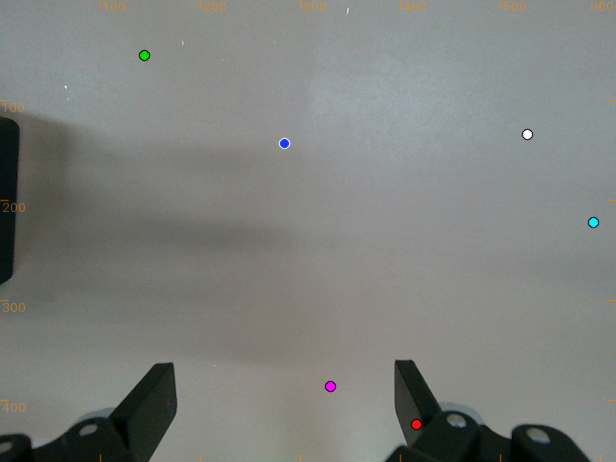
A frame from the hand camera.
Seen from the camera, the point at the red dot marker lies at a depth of 12 centimeters.
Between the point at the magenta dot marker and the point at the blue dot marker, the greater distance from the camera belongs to the point at the magenta dot marker.
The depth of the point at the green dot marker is 44 centimeters.
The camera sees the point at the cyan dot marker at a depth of 50 centimeters.
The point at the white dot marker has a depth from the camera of 47 centimeters.
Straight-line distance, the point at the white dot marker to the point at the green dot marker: 48 centimeters.
